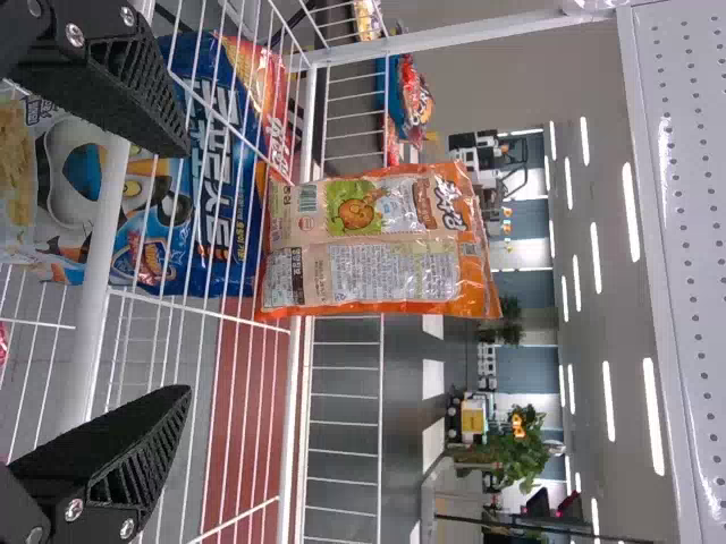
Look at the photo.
[request] From the camera, how far is the surface at (45, 196)? A rough figure will do. Answer in a sentence.
[reply] I'd say 42 centimetres.
[request] Check which of the surface at (477, 214) and the surface at (51, 83) is farther from the camera. Answer in a sentence.
[reply] That would be the surface at (477, 214).
[request] What's the spatial distance between the surface at (423, 311) and the orange bag near (376, 244)? A rough figure will do. Tell me briefly.
[reply] Approximately 7 centimetres.
